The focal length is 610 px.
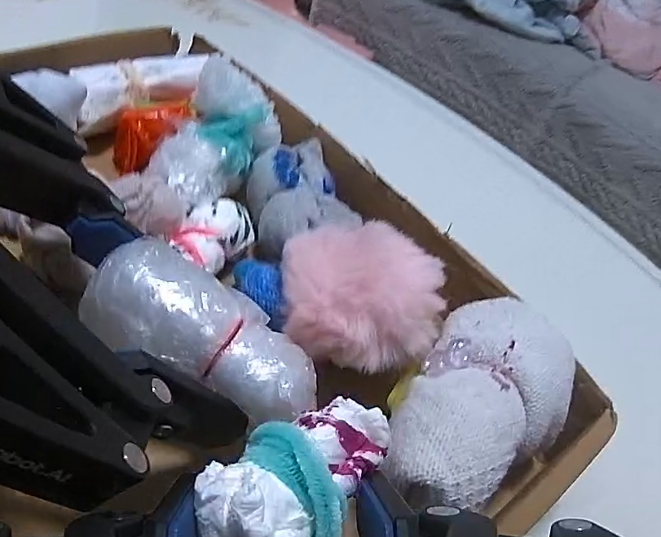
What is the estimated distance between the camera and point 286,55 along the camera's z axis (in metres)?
0.47

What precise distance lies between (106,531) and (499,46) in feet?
3.59

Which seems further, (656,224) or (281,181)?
(656,224)

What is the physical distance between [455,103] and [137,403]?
1077 millimetres

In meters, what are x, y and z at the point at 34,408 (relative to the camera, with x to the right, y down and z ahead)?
(-0.052, 0.024, 0.097)

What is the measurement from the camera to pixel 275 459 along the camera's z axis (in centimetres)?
12.5

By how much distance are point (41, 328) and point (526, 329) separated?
150mm

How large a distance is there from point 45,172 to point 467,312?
14.2 cm

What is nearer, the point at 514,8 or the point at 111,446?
the point at 111,446

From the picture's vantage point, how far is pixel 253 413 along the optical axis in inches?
6.42

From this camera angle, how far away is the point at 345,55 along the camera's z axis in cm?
49.9

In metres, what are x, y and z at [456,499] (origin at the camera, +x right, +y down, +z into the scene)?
(0.036, 0.062, 0.157)

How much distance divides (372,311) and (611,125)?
3.032 ft

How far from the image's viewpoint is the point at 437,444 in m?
0.16

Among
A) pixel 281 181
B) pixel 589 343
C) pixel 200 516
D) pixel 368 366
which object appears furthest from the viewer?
pixel 589 343

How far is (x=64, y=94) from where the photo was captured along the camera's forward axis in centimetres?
26.4

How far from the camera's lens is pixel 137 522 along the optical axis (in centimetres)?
9.6

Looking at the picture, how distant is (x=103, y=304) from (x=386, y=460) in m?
0.09

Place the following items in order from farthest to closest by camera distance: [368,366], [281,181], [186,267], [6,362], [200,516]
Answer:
1. [281,181]
2. [368,366]
3. [186,267]
4. [200,516]
5. [6,362]

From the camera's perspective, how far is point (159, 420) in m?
0.13

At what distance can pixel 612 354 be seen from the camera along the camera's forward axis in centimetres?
30.6

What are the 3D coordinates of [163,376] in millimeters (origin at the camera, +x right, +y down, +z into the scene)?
(-39, 25, 139)
